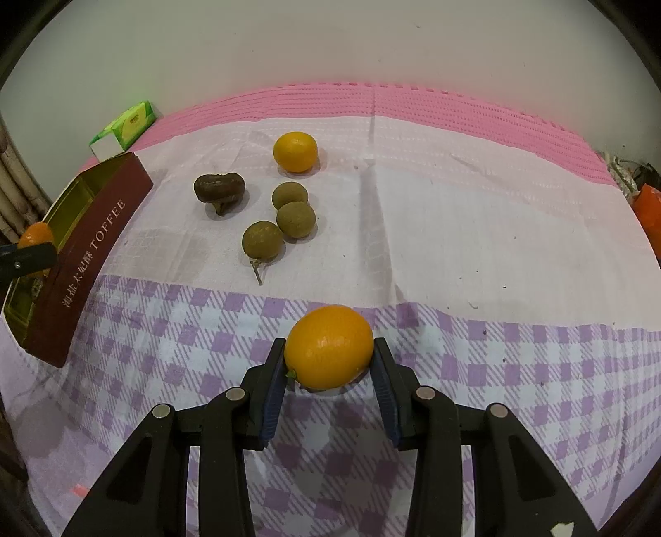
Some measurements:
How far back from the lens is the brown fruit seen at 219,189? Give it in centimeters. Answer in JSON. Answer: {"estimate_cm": 16.6}
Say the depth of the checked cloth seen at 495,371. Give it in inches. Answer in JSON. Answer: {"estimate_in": 4.5}
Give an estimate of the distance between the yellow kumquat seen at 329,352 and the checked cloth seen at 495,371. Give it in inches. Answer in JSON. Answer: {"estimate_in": 3.9}
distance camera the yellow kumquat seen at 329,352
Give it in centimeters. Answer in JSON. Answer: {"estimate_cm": 9.7}
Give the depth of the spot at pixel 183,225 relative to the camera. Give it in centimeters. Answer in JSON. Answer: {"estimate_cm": 18.6}
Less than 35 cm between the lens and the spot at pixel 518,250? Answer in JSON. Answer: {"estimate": true}
